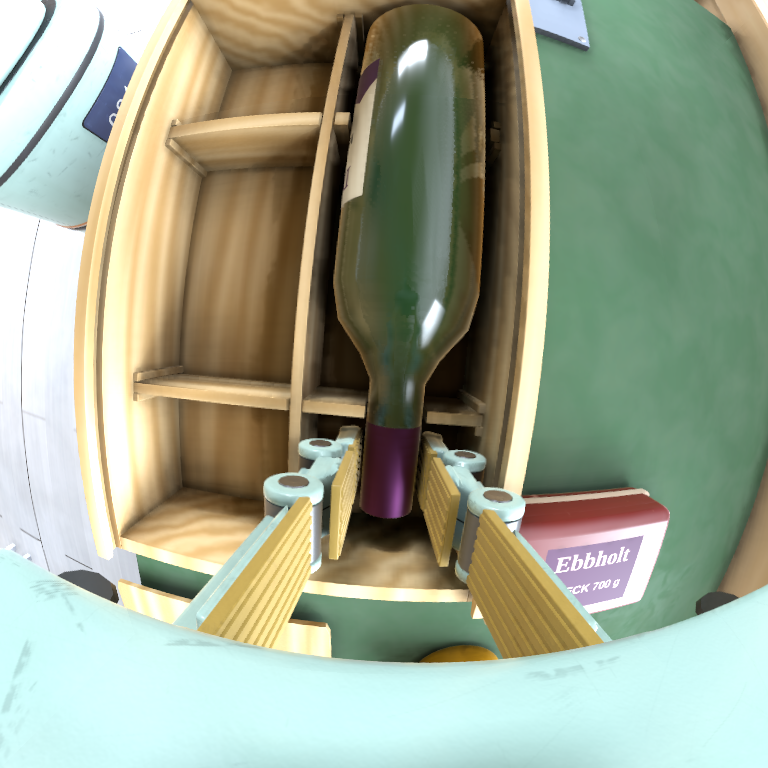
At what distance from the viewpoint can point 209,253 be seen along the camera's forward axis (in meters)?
0.226

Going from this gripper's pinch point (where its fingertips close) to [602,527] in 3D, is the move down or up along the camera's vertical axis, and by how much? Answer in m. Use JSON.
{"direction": "down", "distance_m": 0.047}

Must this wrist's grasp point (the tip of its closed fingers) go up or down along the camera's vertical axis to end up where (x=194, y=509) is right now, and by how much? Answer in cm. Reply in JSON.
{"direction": "down", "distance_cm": 3.9}

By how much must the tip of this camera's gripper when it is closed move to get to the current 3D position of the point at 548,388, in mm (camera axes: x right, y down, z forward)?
(114, -42, 50)

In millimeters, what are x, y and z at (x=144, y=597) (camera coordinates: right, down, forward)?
(-217, 193, 245)

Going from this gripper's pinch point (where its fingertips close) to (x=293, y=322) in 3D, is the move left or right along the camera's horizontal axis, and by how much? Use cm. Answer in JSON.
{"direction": "left", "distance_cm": 6.2}

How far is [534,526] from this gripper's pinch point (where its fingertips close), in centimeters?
9.8

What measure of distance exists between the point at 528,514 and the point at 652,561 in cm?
11.9

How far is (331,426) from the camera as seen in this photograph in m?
0.241

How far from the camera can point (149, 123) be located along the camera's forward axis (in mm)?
142

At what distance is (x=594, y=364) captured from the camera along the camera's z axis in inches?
9.56

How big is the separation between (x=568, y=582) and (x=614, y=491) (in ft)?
0.279

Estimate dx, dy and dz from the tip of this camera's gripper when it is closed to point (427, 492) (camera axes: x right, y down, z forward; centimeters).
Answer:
(1.8, 0.6, -2.6)

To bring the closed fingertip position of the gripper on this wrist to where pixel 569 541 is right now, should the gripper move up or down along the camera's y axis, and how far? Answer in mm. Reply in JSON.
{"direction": "down", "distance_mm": 53}

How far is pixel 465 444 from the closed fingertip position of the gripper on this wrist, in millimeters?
52

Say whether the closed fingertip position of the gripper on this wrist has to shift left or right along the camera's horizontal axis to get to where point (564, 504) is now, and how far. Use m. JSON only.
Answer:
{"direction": "right", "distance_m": 0.123}

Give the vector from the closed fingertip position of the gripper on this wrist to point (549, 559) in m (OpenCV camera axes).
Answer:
(0.101, 0.065, 0.004)

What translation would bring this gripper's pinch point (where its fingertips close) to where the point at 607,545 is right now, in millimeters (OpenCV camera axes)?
(146, 62, 4)

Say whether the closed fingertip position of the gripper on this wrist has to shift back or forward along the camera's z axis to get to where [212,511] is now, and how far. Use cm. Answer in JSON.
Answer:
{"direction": "forward", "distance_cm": 2.3}

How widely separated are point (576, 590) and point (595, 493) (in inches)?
2.98
